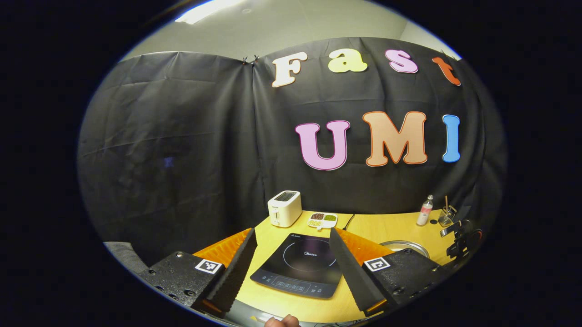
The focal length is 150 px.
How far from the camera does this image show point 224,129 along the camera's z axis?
0.758 m

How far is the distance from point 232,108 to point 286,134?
1.307 ft

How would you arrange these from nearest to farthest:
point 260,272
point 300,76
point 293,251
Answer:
point 260,272
point 293,251
point 300,76

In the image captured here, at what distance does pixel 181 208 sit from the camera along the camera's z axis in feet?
1.808

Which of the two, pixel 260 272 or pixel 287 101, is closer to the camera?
pixel 260 272

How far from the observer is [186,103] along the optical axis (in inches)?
22.21

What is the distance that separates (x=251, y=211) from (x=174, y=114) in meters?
0.803

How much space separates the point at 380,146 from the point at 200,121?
0.944m

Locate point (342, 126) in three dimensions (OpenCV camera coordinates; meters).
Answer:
(0.250, -0.225, 0.663)

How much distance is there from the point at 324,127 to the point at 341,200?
1.506 ft

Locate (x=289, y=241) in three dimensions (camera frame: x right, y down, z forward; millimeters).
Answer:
(-8, 349, 515)

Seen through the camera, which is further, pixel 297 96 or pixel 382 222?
pixel 297 96

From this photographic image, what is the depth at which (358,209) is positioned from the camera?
2.392 ft

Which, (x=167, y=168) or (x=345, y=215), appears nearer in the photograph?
(x=167, y=168)

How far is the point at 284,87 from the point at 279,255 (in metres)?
0.952

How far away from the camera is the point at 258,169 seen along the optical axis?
0.903 metres

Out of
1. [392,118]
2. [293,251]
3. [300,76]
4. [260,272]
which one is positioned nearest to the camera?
[260,272]

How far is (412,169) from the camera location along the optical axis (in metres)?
0.556

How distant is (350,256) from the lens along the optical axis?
0.085 m

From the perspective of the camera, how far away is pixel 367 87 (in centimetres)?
56.1

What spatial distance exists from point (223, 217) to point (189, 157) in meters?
0.421

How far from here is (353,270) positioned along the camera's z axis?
0.069 metres

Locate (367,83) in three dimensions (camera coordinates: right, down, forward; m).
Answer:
(0.388, -0.479, 0.552)
